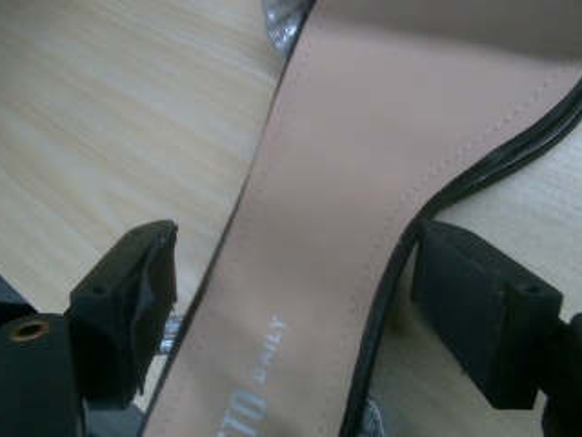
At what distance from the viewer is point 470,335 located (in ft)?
0.253

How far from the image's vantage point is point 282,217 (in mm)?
121

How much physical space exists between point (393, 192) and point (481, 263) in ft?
0.154

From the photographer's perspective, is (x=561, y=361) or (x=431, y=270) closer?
(x=561, y=361)

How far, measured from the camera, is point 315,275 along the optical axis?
115mm

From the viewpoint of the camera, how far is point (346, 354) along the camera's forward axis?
0.108m

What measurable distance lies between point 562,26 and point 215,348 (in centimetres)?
13.0

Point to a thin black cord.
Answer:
[473, 173]

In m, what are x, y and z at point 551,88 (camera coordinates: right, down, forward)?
(0.072, -0.036, 0.115)

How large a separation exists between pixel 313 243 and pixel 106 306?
0.066 m

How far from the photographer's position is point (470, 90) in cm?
12.1

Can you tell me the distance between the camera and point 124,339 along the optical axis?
67mm

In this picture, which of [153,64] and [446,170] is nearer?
[446,170]

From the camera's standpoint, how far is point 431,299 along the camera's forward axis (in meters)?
0.089

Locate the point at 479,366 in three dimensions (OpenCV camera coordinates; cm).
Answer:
(3.4, 2.7, 7.4)

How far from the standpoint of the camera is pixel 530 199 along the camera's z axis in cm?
11.9

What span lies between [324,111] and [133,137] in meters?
0.083

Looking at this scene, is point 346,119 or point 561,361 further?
point 346,119
